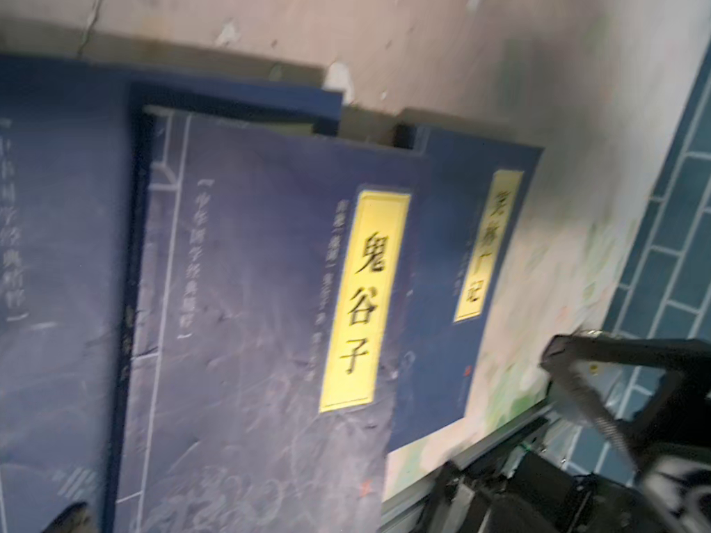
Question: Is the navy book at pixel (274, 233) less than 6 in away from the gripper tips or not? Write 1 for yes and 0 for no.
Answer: 1

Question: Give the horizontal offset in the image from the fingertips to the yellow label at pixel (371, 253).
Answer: Right 1.4 in.

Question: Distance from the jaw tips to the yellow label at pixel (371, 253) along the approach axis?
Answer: Approx. 4.5 in.

